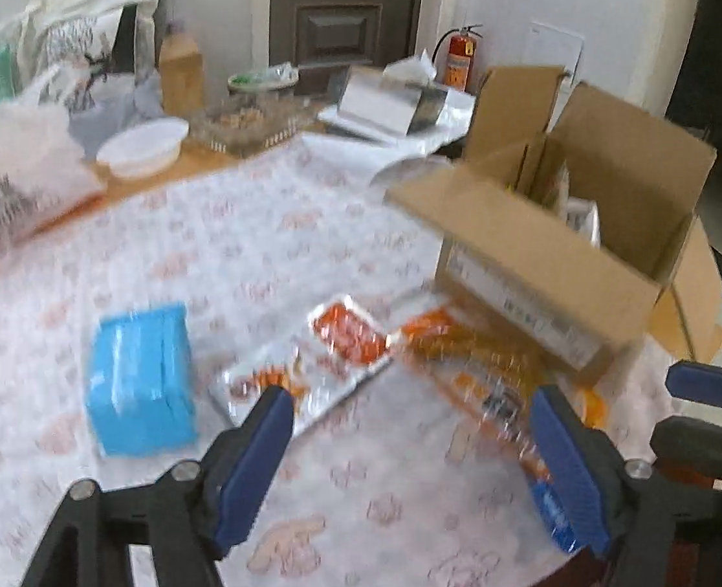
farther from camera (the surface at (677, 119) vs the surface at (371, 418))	the surface at (677, 119)
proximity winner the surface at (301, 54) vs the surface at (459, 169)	the surface at (459, 169)
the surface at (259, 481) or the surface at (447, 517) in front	the surface at (259, 481)
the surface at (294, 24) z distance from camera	167 centimeters
